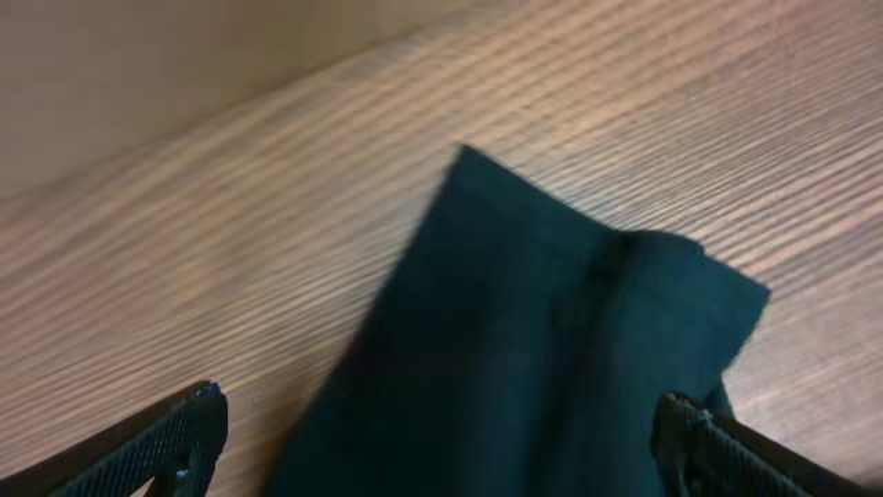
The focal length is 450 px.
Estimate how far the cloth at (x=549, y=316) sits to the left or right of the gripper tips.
right 1.7 in
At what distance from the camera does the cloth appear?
around 7.0 in
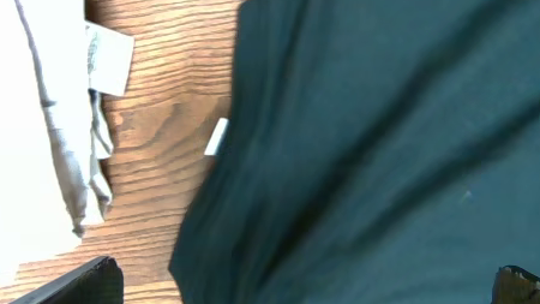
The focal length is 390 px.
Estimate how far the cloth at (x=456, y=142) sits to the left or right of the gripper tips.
right 3.8 in
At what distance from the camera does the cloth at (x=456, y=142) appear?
around 10.2 in
